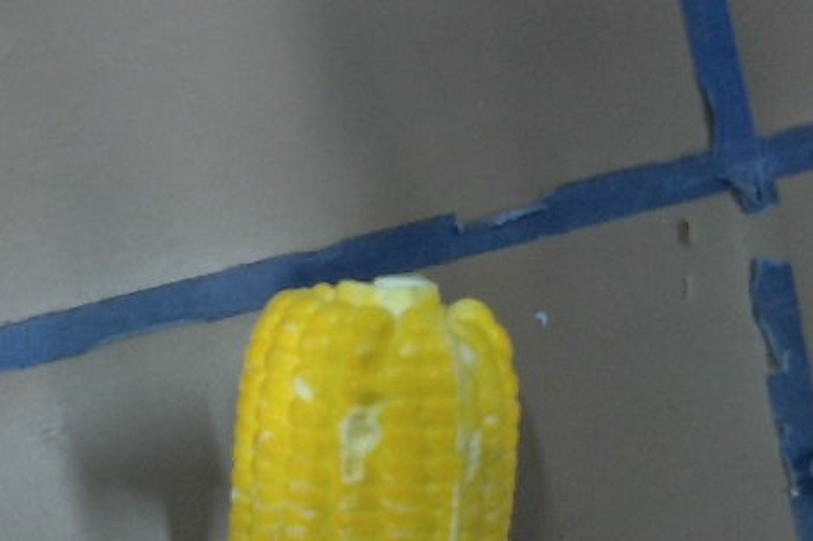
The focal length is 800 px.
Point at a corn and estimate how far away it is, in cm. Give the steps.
Position in the image: (378, 430)
Edges: (233, 499), (507, 519)
Size in pixels = sqrt((507 - 233)**2 + (519 - 499)**2) = 275 px
Physical size ~ 4.9 cm
Distance from the camera = focal length * physical size / size in pixels = 800 * 4.9 / 275 = 14.3 cm
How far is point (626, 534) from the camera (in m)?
0.180
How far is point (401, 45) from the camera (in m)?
0.169
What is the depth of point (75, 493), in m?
0.175
